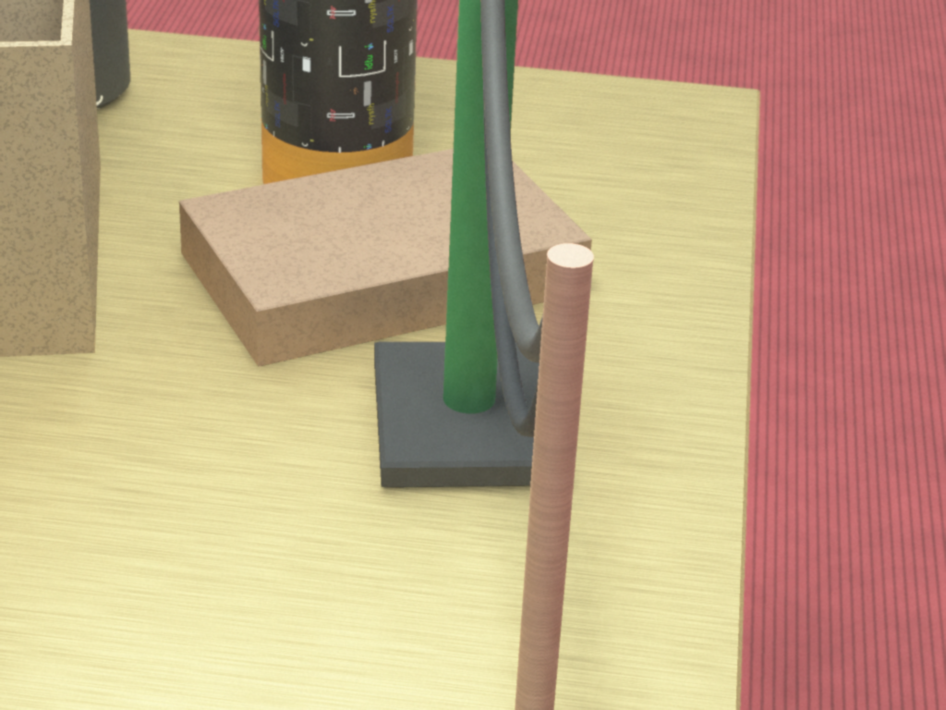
how far past the surface at <551, 402> is the surface at <95, 141>, depth-wise
No need to be exact.
Answer: 508 millimeters
How far off is the box located at <346, 253> from whoever took this picture? No need to be exact.
Answer: 1037 millimeters
Work out how far the surface at <648, 177> is from the camera's viewpoint. No need to be exact.
Answer: 1190 millimeters
Which is closer to the camera if you compare the surface at <935, 408> and the surface at <383, 29>?
Answer: the surface at <383, 29>
